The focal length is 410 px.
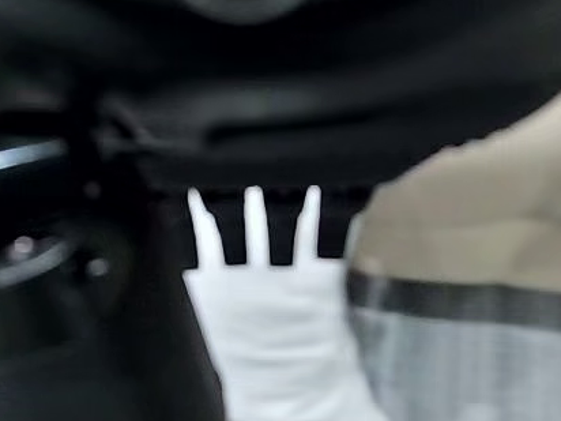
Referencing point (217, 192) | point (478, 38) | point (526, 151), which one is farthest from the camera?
point (526, 151)

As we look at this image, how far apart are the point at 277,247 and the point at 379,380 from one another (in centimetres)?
51.7

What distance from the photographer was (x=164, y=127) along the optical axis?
0.061 m

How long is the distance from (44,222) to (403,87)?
0.058 metres

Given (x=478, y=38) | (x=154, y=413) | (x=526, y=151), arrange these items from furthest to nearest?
(x=526, y=151)
(x=154, y=413)
(x=478, y=38)

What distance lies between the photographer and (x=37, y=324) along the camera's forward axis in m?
0.064

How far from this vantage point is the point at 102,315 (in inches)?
2.68

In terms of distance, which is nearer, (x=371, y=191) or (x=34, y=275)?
(x=34, y=275)

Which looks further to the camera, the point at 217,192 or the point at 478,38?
the point at 217,192

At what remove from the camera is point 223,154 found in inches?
2.64

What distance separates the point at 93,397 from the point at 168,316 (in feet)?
0.065

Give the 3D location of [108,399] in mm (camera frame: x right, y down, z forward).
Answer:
(-33, 36, 73)

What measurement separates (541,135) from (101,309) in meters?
0.301

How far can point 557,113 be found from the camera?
273 mm

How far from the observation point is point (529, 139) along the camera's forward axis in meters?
0.285

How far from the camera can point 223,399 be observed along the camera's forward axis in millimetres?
104

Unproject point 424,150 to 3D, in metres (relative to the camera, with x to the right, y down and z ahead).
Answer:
(0.024, -0.010, 0.070)

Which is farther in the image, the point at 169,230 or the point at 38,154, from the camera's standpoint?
the point at 169,230

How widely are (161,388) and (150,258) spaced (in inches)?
1.09

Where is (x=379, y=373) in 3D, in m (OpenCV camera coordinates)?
(0.146, 0.241, 0.582)

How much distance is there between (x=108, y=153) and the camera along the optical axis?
0.066m

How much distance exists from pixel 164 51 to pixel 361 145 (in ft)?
0.104

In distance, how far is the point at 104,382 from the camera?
0.234ft
